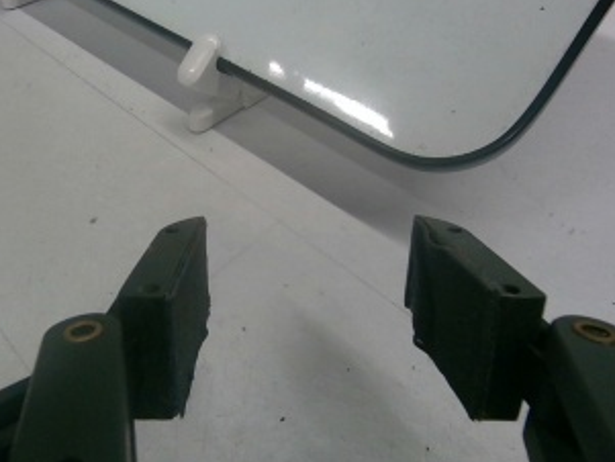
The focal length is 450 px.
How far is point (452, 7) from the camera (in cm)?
14.1
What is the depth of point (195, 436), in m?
0.120
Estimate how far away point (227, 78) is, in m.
0.185
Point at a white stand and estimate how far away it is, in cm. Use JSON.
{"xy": [235, 97], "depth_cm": 19.5}
